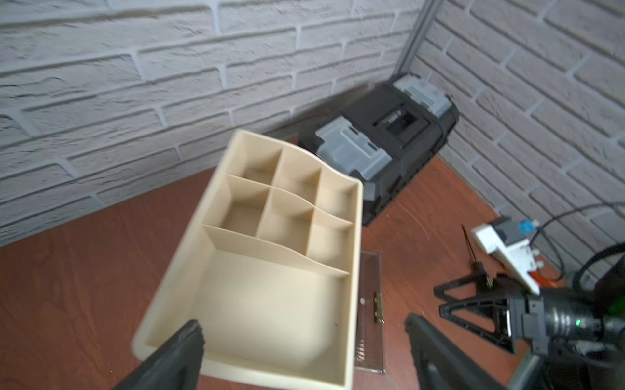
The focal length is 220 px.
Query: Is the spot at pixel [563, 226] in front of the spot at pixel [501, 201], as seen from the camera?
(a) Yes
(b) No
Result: (a) Yes
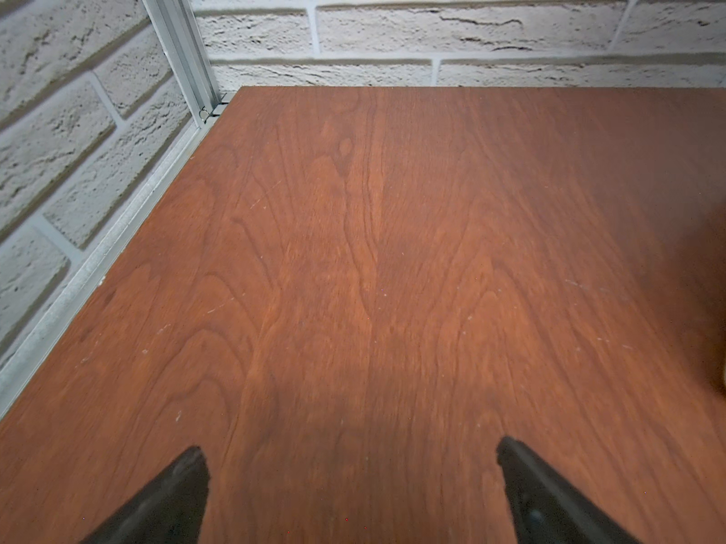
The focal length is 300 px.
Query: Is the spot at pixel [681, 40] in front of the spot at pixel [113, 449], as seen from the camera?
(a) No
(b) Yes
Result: (a) No
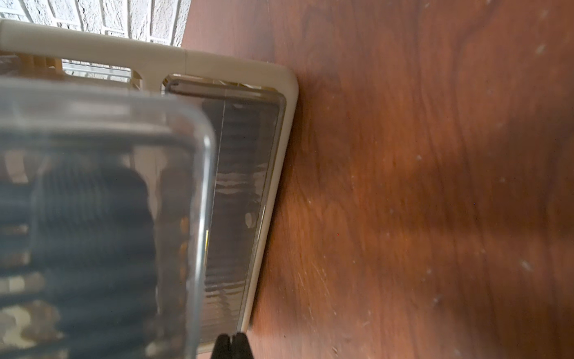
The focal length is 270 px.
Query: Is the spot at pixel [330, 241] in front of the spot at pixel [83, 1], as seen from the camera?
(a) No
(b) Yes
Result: (b) Yes
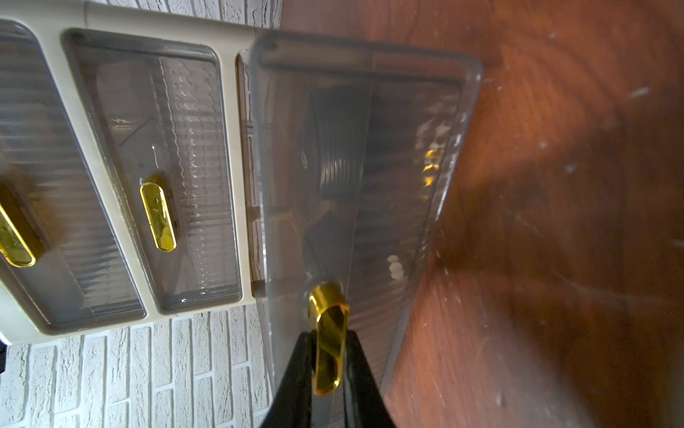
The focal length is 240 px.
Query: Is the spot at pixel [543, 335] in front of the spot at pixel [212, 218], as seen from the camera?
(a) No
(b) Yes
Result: (b) Yes
